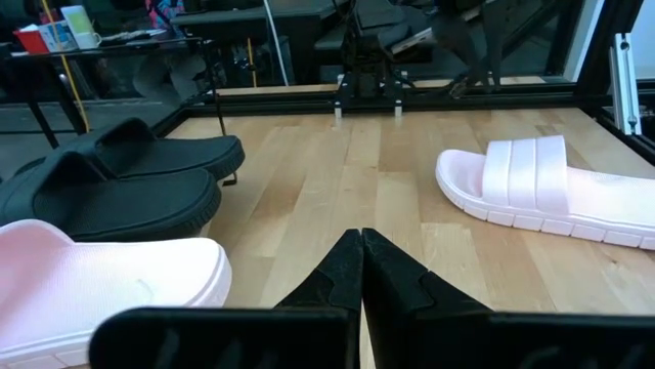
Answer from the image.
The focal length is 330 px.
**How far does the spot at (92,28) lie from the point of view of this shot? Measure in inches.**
Looks like 74.9 in.

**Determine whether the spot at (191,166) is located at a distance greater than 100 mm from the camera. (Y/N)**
Y

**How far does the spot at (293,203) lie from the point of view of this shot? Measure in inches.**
Around 15.6 in.

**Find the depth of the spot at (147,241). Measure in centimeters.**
Roughly 27.1 cm.

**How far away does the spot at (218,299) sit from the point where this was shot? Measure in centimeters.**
The camera is 21.0 cm from the spot at (218,299).

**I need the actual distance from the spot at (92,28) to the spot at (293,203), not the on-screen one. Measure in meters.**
I'd say 2.226 m.

